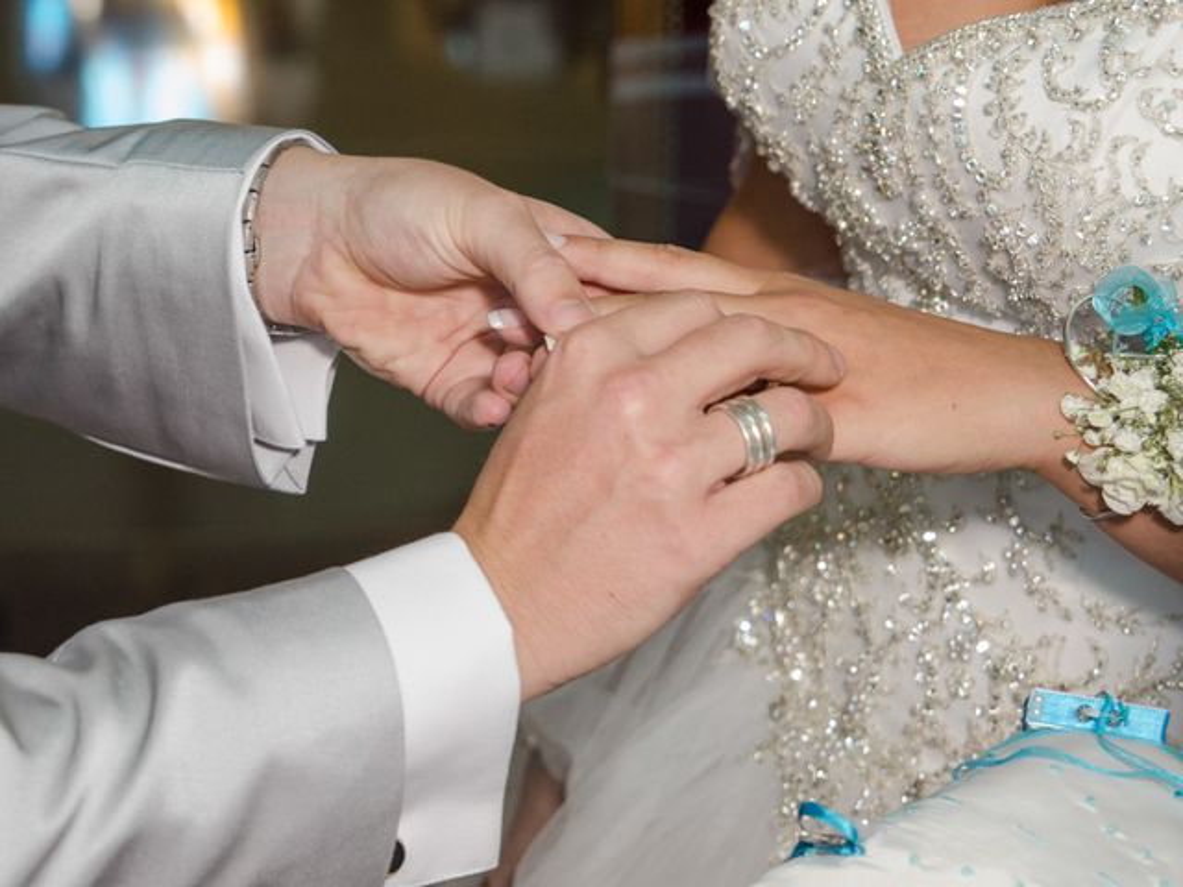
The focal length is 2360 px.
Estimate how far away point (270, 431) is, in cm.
88.4
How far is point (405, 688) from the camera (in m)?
0.69
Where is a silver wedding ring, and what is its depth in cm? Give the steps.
Position in the image: (751, 433)
Endpoints: (740, 398), (762, 470)
Span in the image = √((762 − 740)² + (470 − 398)²) = 75 px
Physical span ≈ 2.3 cm
Distance = focal length × physical span ÷ span in the image = 2360 × 2.3 ÷ 75 = 72.4 cm
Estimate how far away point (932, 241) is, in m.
0.88
